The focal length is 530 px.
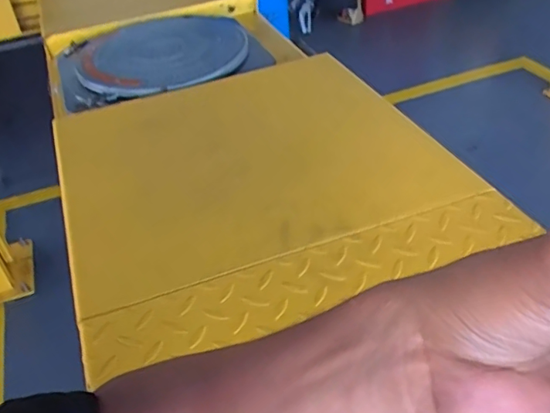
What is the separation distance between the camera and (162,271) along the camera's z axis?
0.738 metres

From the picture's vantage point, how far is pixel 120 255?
71.5 centimetres

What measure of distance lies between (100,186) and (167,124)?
0.126m

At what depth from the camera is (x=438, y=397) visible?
0.205 m

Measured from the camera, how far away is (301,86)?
929mm

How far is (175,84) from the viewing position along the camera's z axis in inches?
37.20

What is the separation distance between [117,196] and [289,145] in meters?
0.295

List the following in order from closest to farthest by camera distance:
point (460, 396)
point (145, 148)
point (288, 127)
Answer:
point (460, 396) < point (145, 148) < point (288, 127)

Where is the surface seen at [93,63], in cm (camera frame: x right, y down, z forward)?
(-36.8, -29.0, 105.3)

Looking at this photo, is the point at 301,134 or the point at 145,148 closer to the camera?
the point at 145,148

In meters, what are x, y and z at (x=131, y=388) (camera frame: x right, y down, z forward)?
(-0.088, 0.112, 0.323)

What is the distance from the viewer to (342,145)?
880 millimetres

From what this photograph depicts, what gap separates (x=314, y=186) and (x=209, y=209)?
0.585 ft

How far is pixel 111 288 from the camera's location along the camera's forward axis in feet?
2.327

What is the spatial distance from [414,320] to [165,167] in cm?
56.7

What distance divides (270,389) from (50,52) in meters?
1.182

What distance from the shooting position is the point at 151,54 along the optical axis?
3.399ft

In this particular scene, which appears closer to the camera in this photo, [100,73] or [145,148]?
[145,148]

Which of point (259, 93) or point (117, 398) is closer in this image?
point (117, 398)

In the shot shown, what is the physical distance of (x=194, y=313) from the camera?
1.730ft

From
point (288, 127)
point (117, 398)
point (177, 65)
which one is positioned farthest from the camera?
point (177, 65)

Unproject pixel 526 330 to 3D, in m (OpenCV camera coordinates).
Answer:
(0.078, 0.039, 0.172)

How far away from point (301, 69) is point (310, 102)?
0.266ft
